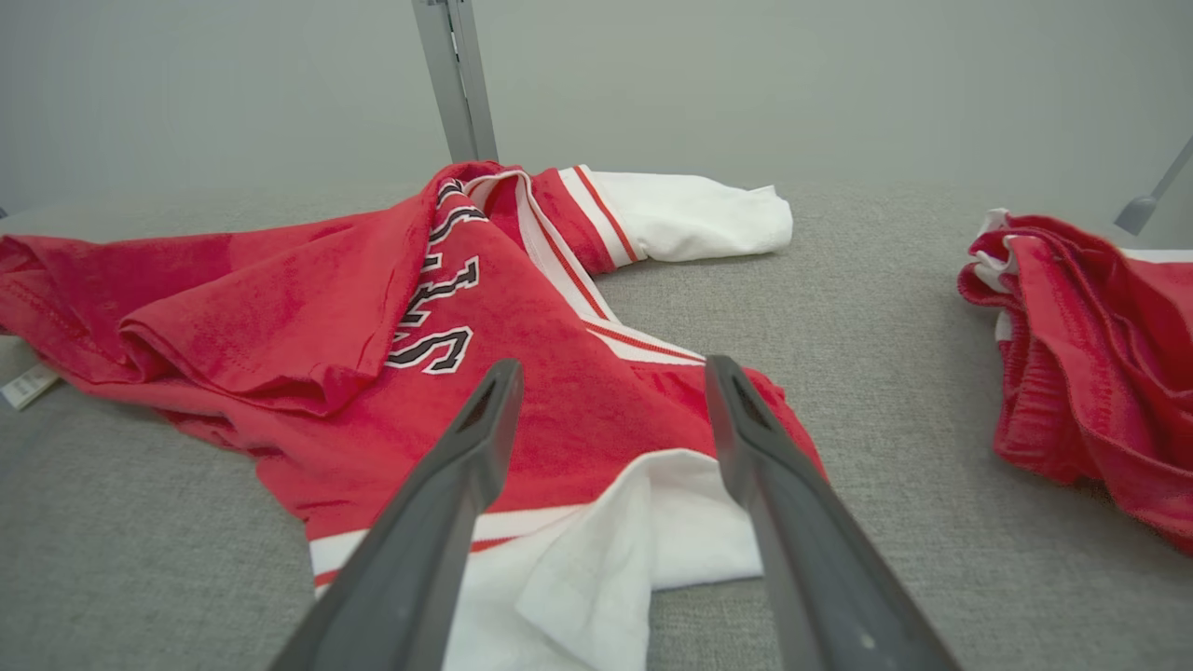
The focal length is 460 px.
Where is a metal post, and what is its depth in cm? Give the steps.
Location: (457, 85)
Edge pixels: (431, 84), (483, 75)
Apparent span = √((483 − 431)² + (84 − 75)²) = 53 px
Real span ≈ 7.4 cm
Depth = focal length × real span ÷ apparent span = 460 × 7.4 ÷ 53 = 64.2 cm
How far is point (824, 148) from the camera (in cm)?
62.1
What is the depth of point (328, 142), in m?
0.691
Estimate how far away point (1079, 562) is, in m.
0.142
